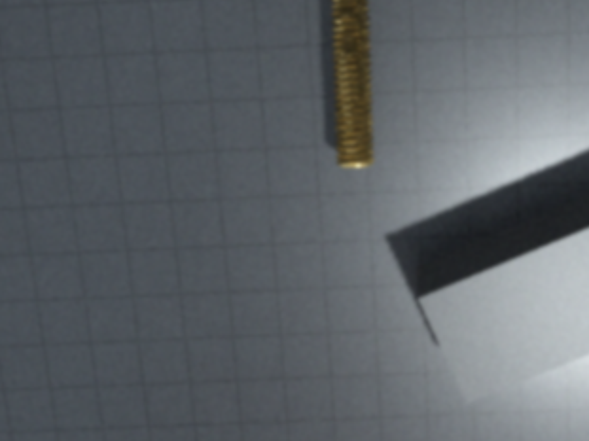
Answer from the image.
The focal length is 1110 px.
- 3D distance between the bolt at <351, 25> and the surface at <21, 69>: 13.7 cm.
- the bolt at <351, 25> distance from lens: 42.6 cm.
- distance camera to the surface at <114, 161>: 46.8 cm.
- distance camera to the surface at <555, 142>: 45.0 cm.
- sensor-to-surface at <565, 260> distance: 42.4 cm.
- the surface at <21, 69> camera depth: 46.0 cm.
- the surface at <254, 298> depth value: 48.1 cm.
